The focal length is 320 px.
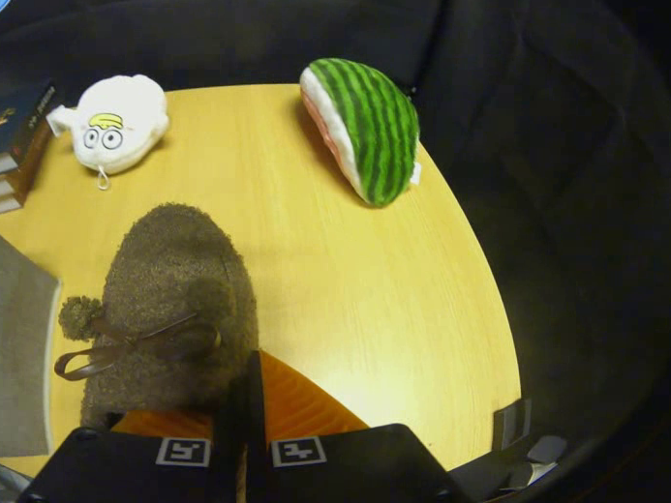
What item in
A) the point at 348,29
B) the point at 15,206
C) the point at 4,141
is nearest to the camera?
the point at 4,141

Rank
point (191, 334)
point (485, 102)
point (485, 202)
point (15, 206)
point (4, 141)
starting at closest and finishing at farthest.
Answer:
1. point (191, 334)
2. point (4, 141)
3. point (15, 206)
4. point (485, 102)
5. point (485, 202)

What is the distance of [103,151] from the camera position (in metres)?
0.32

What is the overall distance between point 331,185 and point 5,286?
16.65 inches

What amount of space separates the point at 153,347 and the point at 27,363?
243 millimetres

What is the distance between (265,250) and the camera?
14.37 inches

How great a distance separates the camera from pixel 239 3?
450mm

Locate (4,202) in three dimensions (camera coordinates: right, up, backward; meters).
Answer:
(-0.476, 0.075, -0.270)

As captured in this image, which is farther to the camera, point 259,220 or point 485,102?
point 485,102

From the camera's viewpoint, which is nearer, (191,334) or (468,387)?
(191,334)

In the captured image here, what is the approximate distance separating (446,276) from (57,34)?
89.2cm

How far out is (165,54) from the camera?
19.38 inches

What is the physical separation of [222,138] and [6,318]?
430 millimetres

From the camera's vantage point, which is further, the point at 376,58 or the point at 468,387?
the point at 376,58

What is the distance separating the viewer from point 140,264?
0.13 metres

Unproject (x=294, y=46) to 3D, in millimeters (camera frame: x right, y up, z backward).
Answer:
(-57, 552, -604)

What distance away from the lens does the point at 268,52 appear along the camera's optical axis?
0.59 meters

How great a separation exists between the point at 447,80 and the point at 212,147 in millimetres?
719

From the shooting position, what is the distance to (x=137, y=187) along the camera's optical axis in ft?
1.22

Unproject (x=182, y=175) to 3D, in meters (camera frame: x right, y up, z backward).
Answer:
(-0.213, 0.125, -0.401)

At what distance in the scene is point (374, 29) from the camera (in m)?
0.62

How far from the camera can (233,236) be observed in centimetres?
36.5

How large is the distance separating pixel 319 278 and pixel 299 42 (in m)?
0.64
